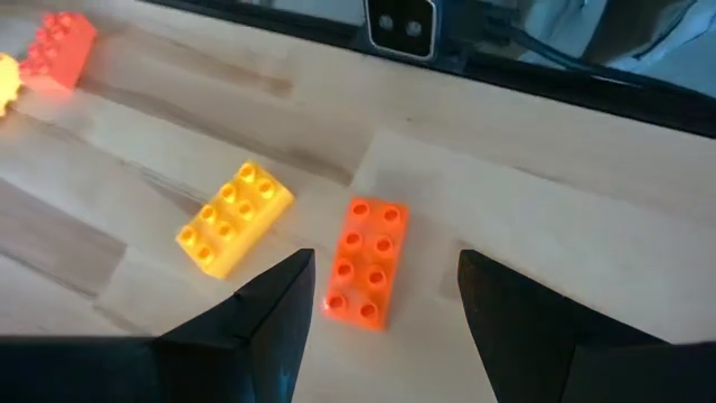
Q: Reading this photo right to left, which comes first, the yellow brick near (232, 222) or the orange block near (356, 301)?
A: the orange block
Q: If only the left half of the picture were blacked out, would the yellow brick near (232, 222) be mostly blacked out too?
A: yes
